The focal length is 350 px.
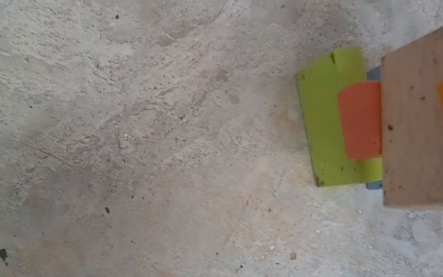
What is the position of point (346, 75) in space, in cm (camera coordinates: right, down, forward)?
(5.5, -2.6, 18.6)

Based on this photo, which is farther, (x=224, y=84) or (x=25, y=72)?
(x=224, y=84)

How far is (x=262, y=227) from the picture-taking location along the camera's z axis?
7.40 inches

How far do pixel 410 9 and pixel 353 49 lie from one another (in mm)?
87

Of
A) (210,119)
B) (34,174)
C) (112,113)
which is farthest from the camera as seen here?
(210,119)

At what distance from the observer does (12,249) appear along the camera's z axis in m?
0.14

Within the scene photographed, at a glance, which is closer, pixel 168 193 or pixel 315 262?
pixel 168 193

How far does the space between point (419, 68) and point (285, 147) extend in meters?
0.07

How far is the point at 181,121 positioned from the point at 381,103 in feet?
0.28

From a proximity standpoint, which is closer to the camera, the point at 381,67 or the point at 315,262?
the point at 381,67

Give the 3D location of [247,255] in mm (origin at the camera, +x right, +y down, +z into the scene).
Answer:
(12, 56, 182)

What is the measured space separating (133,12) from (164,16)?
0.02m

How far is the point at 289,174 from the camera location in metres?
0.20

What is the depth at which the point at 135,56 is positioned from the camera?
177mm

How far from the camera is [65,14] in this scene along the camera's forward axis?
6.53 inches

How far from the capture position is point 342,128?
179mm

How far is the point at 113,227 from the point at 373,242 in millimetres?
142

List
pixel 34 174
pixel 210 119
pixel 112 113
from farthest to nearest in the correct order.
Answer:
pixel 210 119
pixel 112 113
pixel 34 174

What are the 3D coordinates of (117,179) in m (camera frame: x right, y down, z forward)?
(-0.050, 0.019, 0.162)

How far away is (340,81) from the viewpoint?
0.605 ft

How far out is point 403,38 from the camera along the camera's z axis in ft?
0.81

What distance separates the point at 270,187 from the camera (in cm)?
19.4

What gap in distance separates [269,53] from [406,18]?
3.79 inches
